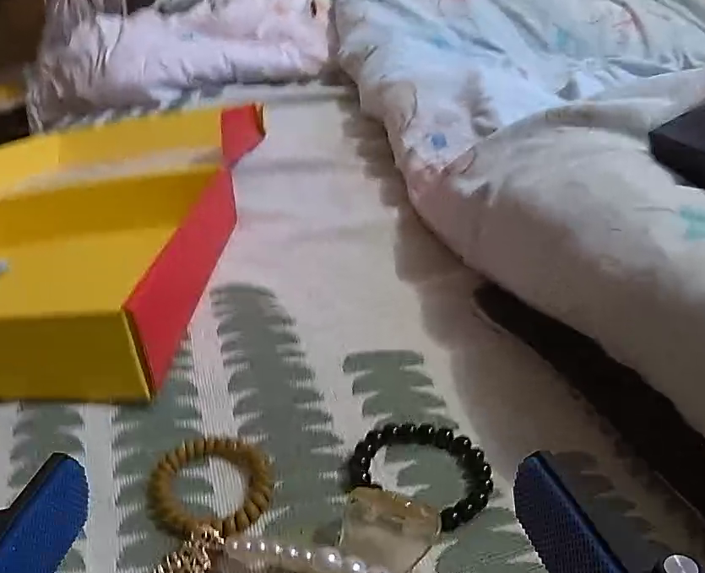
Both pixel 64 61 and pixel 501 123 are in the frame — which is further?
pixel 64 61

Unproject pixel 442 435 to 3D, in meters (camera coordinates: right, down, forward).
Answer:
(0.045, 0.072, 0.246)

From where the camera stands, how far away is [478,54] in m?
0.97

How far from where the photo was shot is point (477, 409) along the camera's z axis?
27.0 cm

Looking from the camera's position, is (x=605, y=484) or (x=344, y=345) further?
(x=344, y=345)

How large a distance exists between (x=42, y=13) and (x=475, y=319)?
1.92 metres

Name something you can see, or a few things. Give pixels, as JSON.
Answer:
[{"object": "black bracelet", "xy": [425, 473]}, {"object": "yellow box", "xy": [41, 309]}]

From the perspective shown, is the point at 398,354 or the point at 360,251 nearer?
the point at 398,354

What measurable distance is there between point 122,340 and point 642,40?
1341 millimetres

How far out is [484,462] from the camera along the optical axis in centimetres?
23.1

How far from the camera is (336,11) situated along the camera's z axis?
3.476 feet

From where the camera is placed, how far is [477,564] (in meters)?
0.19

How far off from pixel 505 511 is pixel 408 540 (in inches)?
2.70

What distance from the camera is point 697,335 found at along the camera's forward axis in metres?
0.18

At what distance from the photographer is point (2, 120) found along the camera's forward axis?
1.39m

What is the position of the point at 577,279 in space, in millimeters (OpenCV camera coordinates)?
(117, -4, 254)

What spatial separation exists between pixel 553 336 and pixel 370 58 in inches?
25.98

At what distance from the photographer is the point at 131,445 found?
23.5 centimetres
